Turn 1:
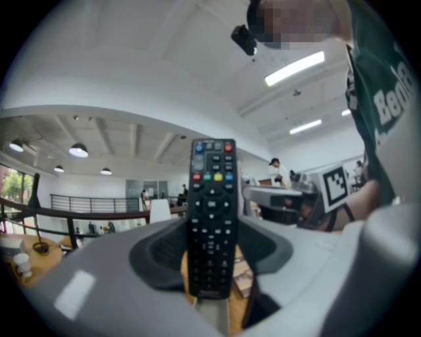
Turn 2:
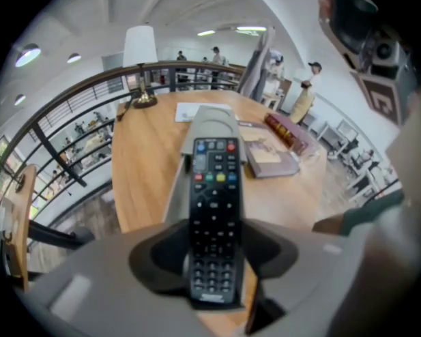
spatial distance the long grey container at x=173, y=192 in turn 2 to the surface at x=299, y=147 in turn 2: 1.3 feet
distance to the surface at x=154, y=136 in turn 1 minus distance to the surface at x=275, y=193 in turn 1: 13.0 feet
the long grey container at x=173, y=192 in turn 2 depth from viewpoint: 0.5 feet
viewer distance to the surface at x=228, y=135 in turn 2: 0.8 feet
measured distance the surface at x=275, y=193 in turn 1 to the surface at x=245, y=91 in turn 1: 10.6 feet
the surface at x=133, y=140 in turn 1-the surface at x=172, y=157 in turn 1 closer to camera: the surface at x=133, y=140 in turn 1
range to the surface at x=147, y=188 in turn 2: 0.7 feet
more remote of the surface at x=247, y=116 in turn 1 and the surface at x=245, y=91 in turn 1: the surface at x=247, y=116 in turn 1
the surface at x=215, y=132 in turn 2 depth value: 0.8 feet
